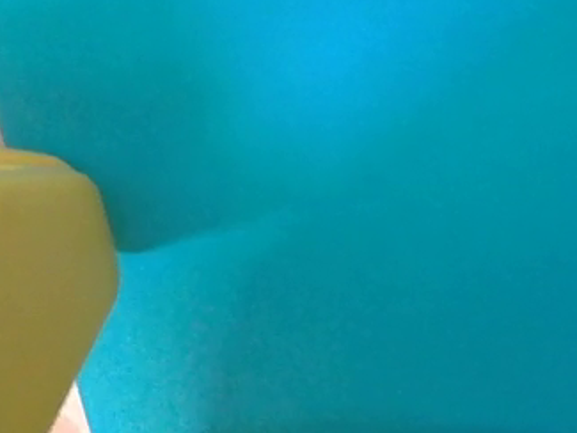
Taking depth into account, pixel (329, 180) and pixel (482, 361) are 2.2 centimetres apart.
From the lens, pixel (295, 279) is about 7.5 centimetres away.
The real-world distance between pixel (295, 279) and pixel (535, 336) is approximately 2.4 centimetres.
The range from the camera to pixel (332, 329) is 7.3 centimetres.
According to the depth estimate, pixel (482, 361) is 6.6 centimetres from the camera.
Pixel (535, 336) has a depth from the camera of 6.3 centimetres.
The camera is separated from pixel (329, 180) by 7.0 centimetres.
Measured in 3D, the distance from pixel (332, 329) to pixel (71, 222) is 3.0 centimetres.
